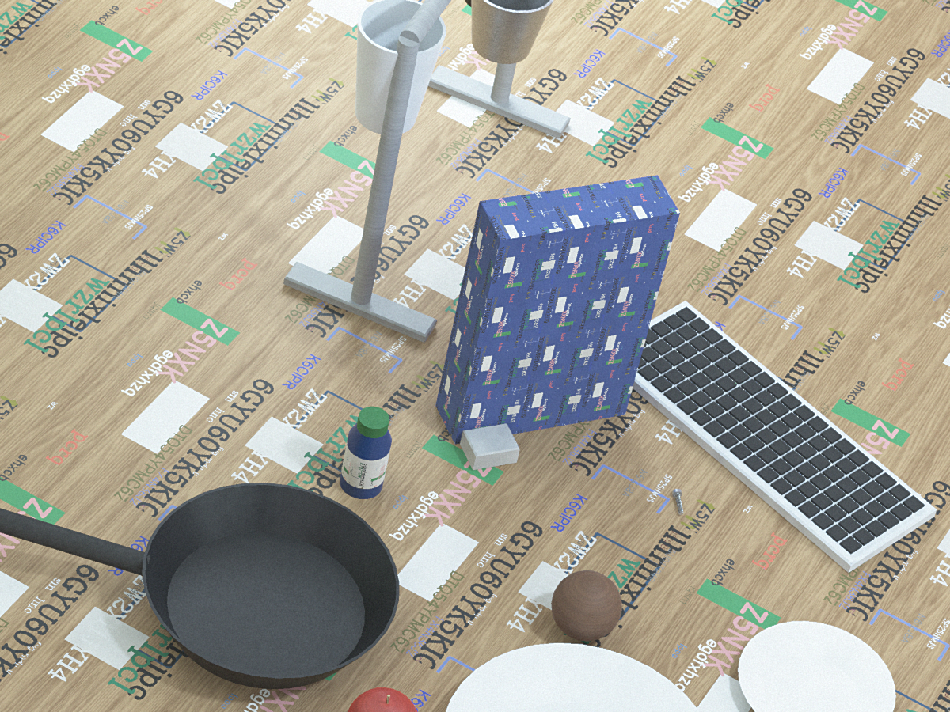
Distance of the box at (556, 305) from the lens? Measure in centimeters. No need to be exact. About 330 cm.
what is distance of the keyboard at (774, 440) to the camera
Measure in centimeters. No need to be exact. About 345 cm.
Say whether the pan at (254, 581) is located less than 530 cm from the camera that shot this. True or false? True.
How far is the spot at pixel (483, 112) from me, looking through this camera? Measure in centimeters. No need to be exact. About 376 cm.
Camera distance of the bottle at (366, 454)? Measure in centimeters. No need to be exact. About 328 cm.
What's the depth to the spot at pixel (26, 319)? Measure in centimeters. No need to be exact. About 342 cm.
